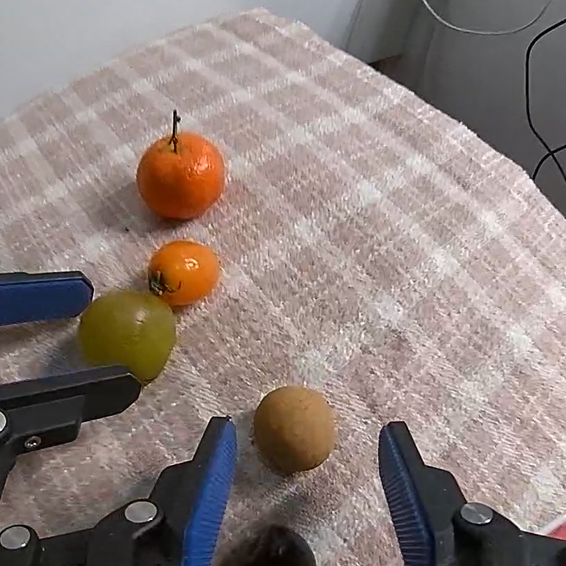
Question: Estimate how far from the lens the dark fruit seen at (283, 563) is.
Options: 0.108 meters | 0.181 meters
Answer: 0.108 meters

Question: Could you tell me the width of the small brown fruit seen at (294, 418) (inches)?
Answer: 1.0 inches

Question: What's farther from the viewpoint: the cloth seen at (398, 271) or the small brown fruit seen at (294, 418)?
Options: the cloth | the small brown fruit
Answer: the cloth

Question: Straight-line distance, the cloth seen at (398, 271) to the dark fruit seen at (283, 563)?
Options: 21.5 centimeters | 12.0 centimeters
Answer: 12.0 centimeters

